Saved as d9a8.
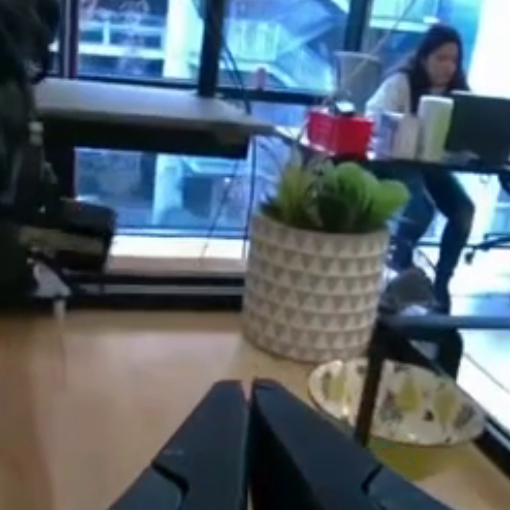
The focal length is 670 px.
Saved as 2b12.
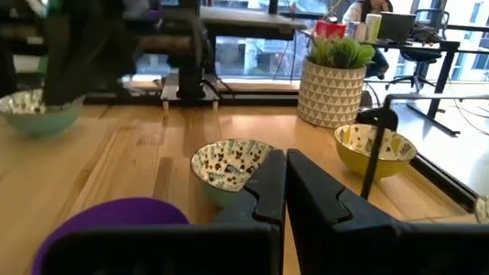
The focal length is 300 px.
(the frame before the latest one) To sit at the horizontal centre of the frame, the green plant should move left.
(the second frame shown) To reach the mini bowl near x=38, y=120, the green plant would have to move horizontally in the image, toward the left.
